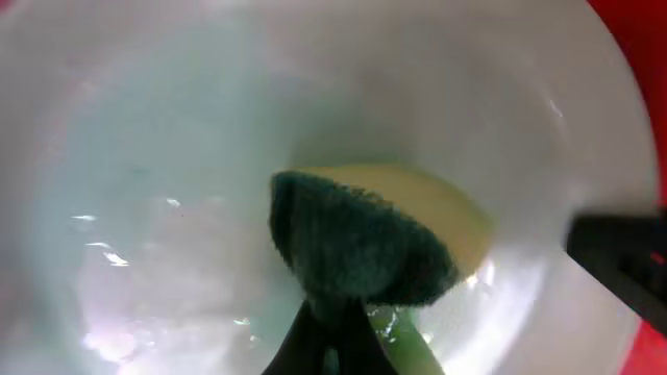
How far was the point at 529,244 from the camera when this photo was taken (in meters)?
0.116

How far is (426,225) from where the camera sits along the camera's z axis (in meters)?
0.104

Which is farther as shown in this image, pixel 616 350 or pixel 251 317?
pixel 616 350

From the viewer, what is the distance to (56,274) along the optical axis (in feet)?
0.291

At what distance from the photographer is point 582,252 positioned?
115 mm

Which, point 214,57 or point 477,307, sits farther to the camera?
point 477,307

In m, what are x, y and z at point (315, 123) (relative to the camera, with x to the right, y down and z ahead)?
(-0.005, -0.018, 0.095)

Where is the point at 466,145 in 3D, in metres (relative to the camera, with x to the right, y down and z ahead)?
(0.041, -0.013, 0.106)

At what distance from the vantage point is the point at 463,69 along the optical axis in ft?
0.322

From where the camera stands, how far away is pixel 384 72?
0.094m

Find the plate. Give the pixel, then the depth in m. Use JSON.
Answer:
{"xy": [156, 156], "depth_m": 0.088}

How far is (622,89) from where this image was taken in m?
0.111

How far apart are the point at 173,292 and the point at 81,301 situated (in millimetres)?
23

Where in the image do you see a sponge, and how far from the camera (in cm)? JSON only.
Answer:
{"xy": [360, 246], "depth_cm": 9.5}

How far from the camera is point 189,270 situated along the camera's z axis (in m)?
0.098

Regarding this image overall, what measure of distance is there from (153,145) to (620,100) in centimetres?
14.5

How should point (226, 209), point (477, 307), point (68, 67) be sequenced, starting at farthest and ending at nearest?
point (477, 307) → point (226, 209) → point (68, 67)

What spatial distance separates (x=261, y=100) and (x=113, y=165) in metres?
0.041

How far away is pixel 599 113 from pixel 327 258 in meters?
0.101
